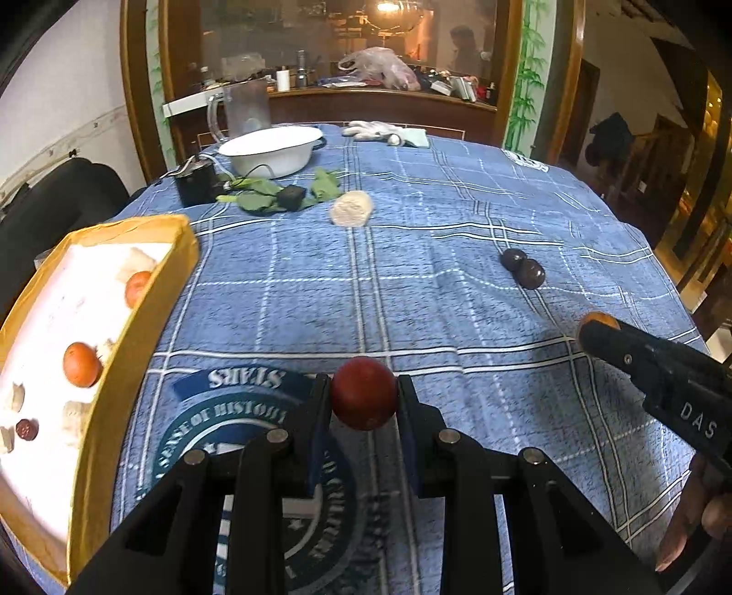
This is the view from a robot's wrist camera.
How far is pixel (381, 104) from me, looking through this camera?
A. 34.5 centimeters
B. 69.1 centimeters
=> B
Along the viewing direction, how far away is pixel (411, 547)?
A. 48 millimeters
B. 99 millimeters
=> B
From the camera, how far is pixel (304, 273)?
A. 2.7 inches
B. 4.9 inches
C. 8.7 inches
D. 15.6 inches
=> C
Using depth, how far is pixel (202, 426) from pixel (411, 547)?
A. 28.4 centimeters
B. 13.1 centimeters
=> B
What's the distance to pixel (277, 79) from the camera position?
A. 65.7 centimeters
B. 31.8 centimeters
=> A
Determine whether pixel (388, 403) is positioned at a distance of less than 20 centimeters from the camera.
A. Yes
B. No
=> A
